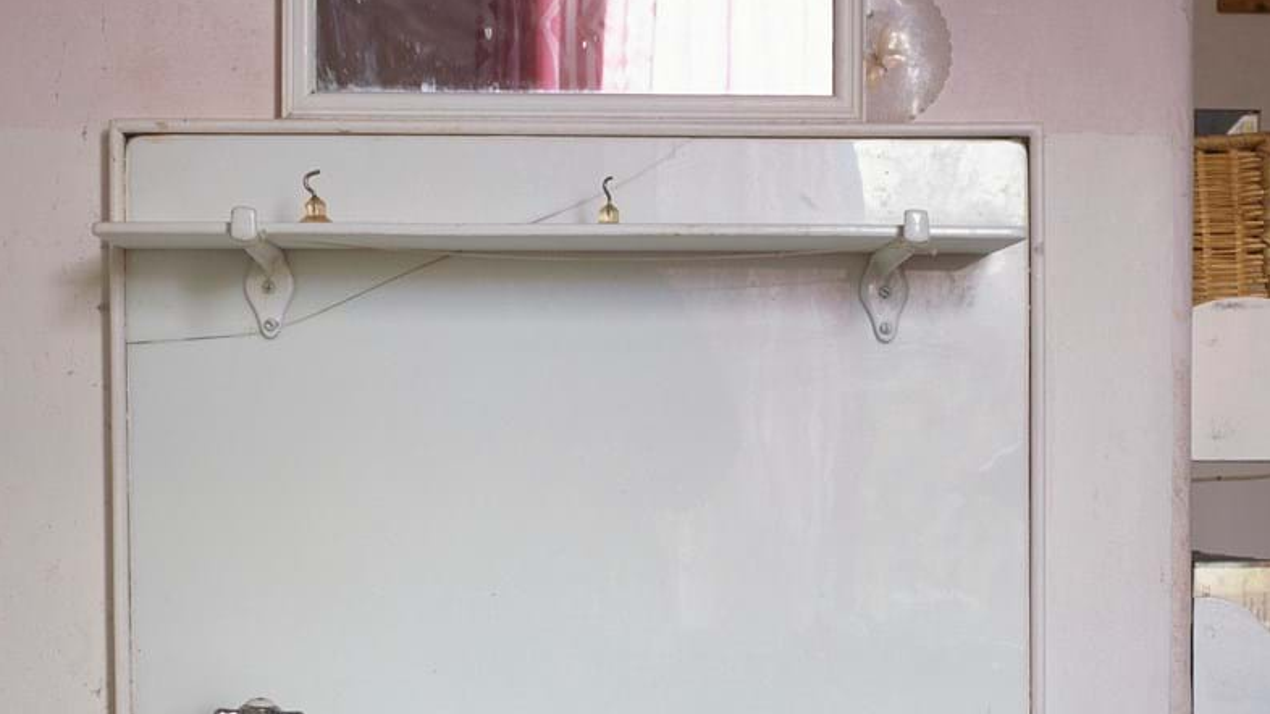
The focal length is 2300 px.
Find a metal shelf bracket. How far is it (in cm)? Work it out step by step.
Location: (891, 277)
Edges: (876, 335), (920, 209)
Apparent span = √((920 − 876)² + (335 − 209)²) = 133 px
Actual span ≈ 8.9 cm
Distance = focal length × actual span / apparent span = 2300 × 8.9 / 133 = 153.9 cm
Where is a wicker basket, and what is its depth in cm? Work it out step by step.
Location: (1236, 218)
Edges: (1235, 134), (1236, 294)
Apparent span = √((1236 − 1235)² + (294 − 134)²) = 160 px
Actual span ≈ 11.1 cm
Distance = focal length × actual span / apparent span = 2300 × 11.1 / 160 = 159.6 cm
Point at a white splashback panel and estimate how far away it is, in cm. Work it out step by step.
Location: (579, 470)
Edges: (133, 470), (1025, 477)
Apparent span = √((1025 − 133)² + (477 − 470)²) = 892 px
Actual span ≈ 59.9 cm
Distance = focal length × actual span / apparent span = 2300 × 59.9 / 892 = 154.5 cm
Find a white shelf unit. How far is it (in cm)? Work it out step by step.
Location: (566, 238)
Edges: (94, 231), (1025, 238)
Apparent span = √((1025 − 94)² + (238 − 231)²) = 931 px
Actual span ≈ 58.6 cm
Distance = focal length × actual span / apparent span = 2300 × 58.6 / 931 = 144.8 cm
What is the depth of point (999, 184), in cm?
153.4
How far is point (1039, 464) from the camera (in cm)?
153.4
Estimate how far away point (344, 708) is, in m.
1.54
